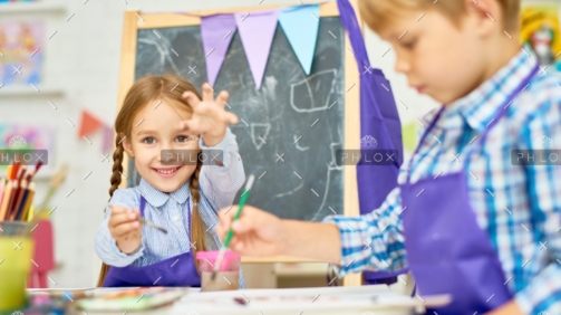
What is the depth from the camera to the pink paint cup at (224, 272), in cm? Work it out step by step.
Edge pixels: (196, 257), (240, 258)
True size across the line of sight: about 7.3 cm
Apparent size = sqrt((240 - 196)^2 + (258 - 257)^2) = 44 px
Focal length: about 580 px
Depth = focal length * true size / apparent size = 580 * 7.3 / 44 = 96.2 cm
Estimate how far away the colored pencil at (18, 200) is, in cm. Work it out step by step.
Edge pixels: (27, 183), (14, 220)
True size across the line of sight: about 5.0 cm
Apparent size = sqrt((27 - 14)^2 + (220 - 183)^2) = 39 px
Depth = focal length * true size / apparent size = 580 * 5.0 / 39 = 74.4 cm
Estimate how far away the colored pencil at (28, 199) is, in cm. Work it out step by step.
Edge pixels: (34, 182), (24, 221)
True size across the line of sight: about 5.2 cm
Apparent size = sqrt((34 - 24)^2 + (221 - 182)^2) = 40 px
Depth = focal length * true size / apparent size = 580 * 5.2 / 40 = 75.4 cm
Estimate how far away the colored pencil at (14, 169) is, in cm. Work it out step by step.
Edge pixels: (18, 161), (11, 180)
True size across the line of sight: about 2.7 cm
Apparent size = sqrt((18 - 11)^2 + (180 - 161)^2) = 20 px
Depth = focal length * true size / apparent size = 580 * 2.7 / 20 = 78.3 cm
